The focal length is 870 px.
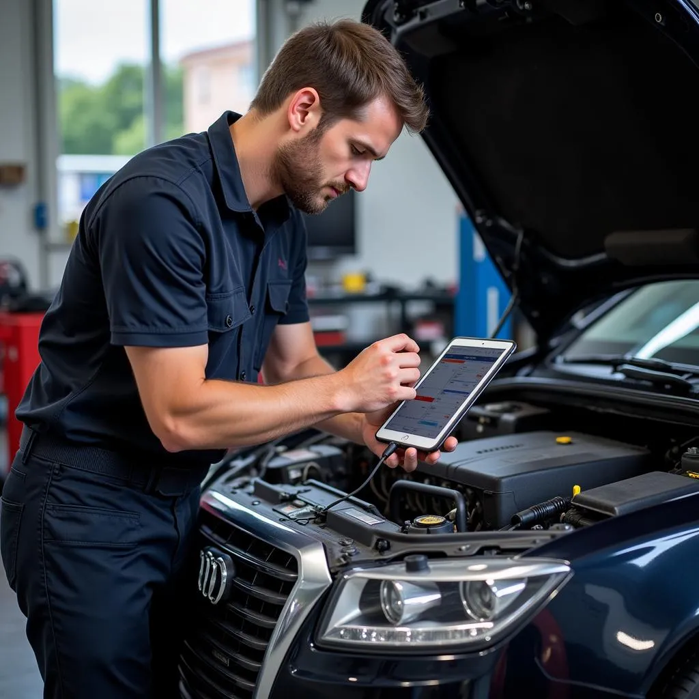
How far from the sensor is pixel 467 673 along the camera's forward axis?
3.91ft

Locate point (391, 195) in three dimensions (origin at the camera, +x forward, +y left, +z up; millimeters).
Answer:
(7840, -377, 1384)

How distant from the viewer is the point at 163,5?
6996 mm

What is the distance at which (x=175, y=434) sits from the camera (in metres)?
1.38

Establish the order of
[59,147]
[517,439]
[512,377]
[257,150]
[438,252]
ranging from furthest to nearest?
[438,252]
[59,147]
[512,377]
[517,439]
[257,150]

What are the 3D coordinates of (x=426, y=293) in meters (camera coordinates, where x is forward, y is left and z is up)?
(7.13, -0.63, 0.45)

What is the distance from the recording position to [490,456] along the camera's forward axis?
1782 millimetres

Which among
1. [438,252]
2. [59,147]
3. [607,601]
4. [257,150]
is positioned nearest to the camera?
[607,601]

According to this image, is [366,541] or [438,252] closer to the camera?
[366,541]

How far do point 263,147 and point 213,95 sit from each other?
629 centimetres

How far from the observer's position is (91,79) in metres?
6.83

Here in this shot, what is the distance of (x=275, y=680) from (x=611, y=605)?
51 centimetres

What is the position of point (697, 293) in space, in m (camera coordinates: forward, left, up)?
(2.41, -0.96, 0.15)

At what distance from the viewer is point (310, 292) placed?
6645mm

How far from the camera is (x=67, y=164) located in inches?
271

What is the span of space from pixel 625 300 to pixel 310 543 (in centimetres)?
153

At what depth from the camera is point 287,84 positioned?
5.02 feet

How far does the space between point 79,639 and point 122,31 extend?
632 centimetres

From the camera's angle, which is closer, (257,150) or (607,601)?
(607,601)

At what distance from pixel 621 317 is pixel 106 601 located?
5.56 feet

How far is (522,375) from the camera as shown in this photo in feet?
7.87

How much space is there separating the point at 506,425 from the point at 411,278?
601 cm
